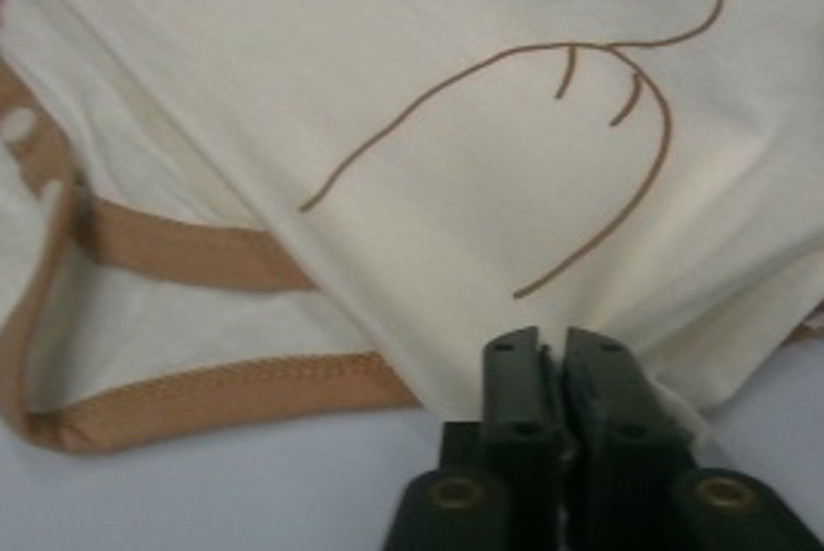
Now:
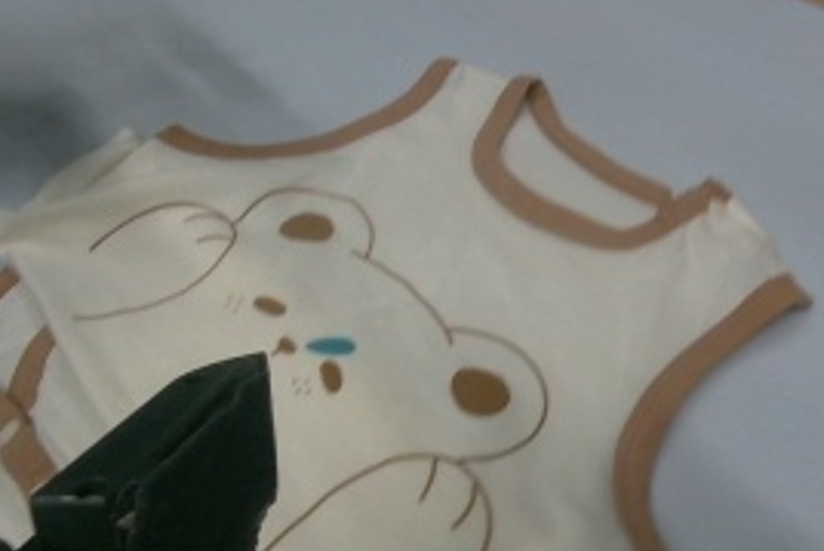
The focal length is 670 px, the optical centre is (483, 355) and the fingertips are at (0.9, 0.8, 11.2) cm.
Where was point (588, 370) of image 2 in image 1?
out of view
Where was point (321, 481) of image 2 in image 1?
[410, 83]
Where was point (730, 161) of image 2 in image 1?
out of view
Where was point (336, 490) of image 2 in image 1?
[434, 92]
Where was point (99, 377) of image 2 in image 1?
out of view
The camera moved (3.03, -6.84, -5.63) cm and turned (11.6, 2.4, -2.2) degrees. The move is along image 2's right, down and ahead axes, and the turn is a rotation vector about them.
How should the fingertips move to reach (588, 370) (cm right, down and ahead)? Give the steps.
In image 1: out of view, so can't triangulate
Depth by eye ≈ 23.1 cm
Right of the camera = (x - centre x) * depth / focal length = (588 - 483) * 23.1 / 670 = 3.6 cm
Down from the camera = (y - centre y) * depth / focal length = (370 - 355) * 23.1 / 670 = 0.5 cm
Offset = (right, down, depth) - fingertips = (3.6, 0.5, 23.1) - (0.9, 0.8, 11.2) = (2.7, -0.3, 11.9) cm
Would the fingertips close on that exact spot? no
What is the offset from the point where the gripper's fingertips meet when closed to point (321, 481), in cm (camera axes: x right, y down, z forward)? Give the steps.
In image 1: (410, 83)
Lens distortion: small
Corrected for the turn = (410, 83) rotated by (-11.6, -2.4, 2.2) degrees = (394, 227)
Parallax in y = 227 - 481 = -254 px
Pixels from centre = 227 - 355 = -128 px
Depth = (focal length * move down - pixels from centre * move ahead) / parallax = (670 * (-6.84) - (-128) * (-5.63)) / (-254) = (-4582.8 - 720.64) / (-254) = -5303.44 / (-254) = 20.9 cm
Right of the camera = (x - centre x) * depth / focal length = (321 - 483) * 20.9 / 670 = -5.1 cm
Down from the camera = (y - centre y) * depth / focal length = (481 - 355) * 20.9 / 670 = 3.9 cm
Offset = (right, down, depth) - fingertips = (-5.1, 3.9, 20.9) - (0.9, 0.8, 11.2) = (-6.0, 3.1, 9.7) cm
Would the fingertips close on that exact spot? no
